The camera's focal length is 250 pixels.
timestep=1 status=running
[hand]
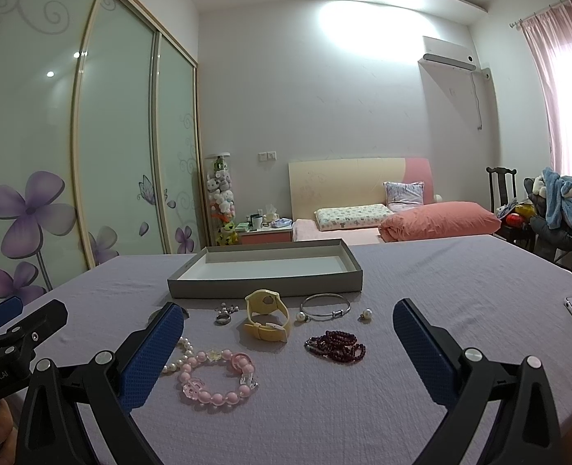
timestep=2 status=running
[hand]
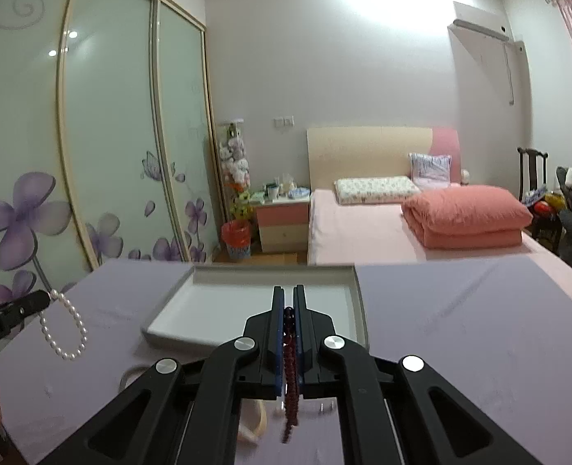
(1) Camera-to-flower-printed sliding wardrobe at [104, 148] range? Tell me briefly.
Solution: I'd estimate 99 cm.
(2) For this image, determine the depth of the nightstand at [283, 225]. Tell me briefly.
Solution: That's 215 cm.
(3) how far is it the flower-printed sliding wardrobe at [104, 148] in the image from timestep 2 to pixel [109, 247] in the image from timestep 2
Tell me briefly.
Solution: Roughly 50 cm in a straight line.
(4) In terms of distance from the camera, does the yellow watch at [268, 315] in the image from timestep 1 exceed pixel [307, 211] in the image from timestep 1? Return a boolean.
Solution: False
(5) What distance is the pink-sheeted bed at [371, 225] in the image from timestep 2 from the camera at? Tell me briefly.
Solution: I'd estimate 147 cm.
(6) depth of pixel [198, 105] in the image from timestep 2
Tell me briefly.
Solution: It's roughly 197 cm from the lens.
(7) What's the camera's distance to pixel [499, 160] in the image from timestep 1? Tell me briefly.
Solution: Roughly 216 cm.
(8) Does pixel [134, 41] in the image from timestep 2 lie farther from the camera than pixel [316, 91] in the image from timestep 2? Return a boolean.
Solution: False
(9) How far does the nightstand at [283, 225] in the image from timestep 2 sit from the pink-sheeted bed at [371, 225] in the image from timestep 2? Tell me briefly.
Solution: About 86 cm.
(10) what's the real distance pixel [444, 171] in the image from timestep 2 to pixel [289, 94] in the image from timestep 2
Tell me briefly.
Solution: Just about 155 cm.
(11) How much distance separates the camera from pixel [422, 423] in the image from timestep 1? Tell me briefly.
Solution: 14 cm or so.
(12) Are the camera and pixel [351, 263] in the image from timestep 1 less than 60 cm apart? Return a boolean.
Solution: True
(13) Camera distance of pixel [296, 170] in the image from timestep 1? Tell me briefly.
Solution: Looks like 238 cm.
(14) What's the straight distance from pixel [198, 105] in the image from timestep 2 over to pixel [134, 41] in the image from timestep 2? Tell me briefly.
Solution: About 97 cm apart.
